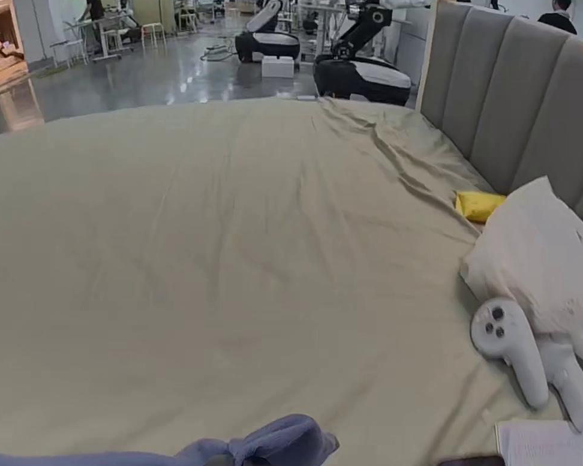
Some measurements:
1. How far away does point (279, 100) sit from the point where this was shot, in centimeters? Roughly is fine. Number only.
94
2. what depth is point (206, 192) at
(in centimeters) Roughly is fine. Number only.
52
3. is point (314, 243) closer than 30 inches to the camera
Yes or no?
yes
